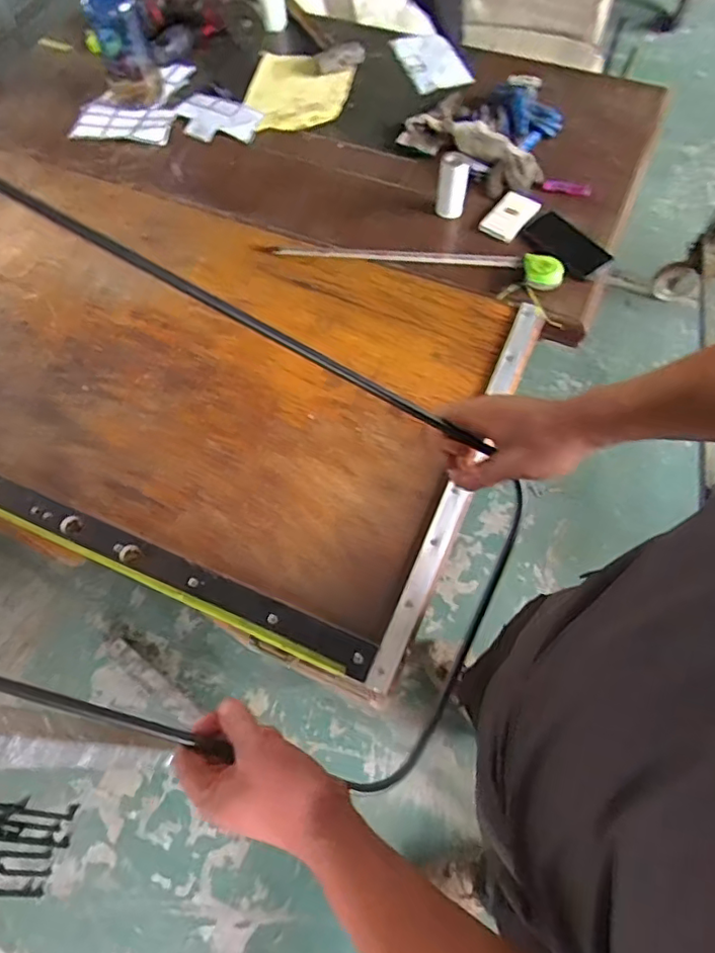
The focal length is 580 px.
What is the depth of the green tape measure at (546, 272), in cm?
95.3
